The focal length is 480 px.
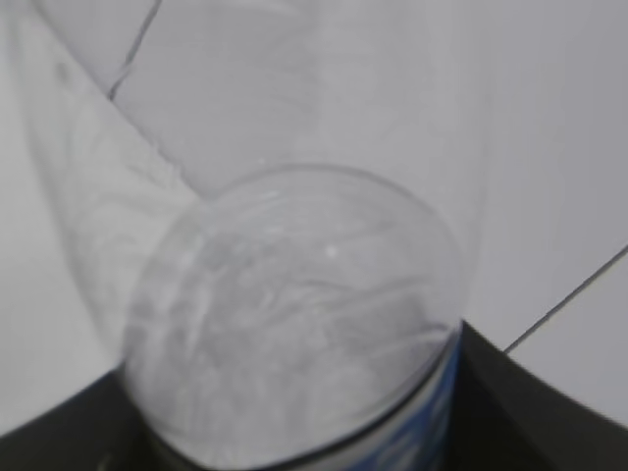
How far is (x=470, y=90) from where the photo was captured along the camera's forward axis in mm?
327

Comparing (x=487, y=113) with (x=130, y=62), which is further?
(x=130, y=62)

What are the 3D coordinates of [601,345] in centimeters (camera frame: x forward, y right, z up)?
(31.4, 18.4, -8.3)

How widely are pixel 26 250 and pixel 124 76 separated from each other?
24.0 centimetres

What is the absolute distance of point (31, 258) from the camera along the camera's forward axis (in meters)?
0.275

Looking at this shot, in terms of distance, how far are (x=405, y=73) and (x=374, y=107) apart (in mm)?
32

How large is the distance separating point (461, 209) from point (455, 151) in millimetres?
40

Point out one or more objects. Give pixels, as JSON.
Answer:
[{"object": "clear bottle", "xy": [294, 324]}]

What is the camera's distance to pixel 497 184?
0.327m

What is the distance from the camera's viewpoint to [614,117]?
0.956ft

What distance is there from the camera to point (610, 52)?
0.288 meters

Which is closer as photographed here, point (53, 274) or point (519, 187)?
point (53, 274)

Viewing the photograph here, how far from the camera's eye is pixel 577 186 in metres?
0.306

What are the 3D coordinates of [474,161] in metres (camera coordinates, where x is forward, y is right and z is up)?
(0.331, 0.108, 0.038)

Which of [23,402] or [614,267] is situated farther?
[614,267]

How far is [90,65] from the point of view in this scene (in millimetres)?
481

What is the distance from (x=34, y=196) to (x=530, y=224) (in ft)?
1.062

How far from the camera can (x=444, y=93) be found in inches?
13.18
